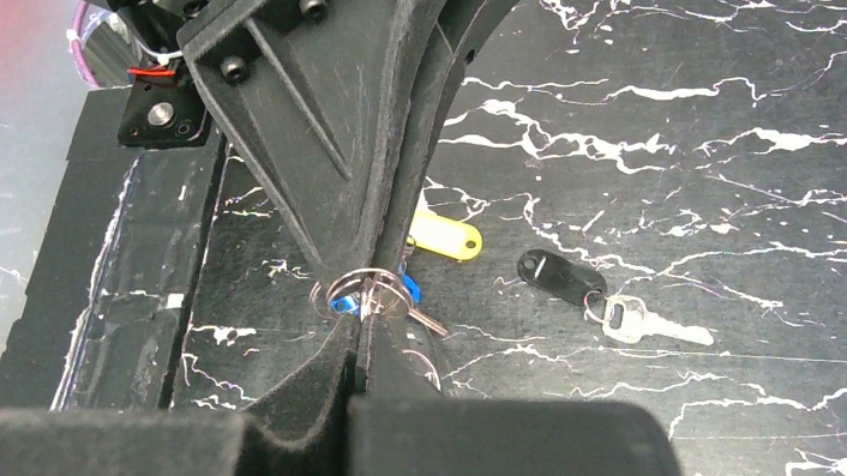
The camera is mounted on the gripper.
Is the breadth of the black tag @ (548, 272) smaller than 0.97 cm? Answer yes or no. no
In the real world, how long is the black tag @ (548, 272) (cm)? Estimated 4.7 cm.
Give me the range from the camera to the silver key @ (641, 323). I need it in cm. Somewhere near 26.9 cm.
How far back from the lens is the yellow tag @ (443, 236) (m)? Around 0.306 m.
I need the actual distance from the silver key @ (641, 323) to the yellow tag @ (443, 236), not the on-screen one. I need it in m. About 0.116 m, straight-line.
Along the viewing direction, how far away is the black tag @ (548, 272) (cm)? 28.7 cm.
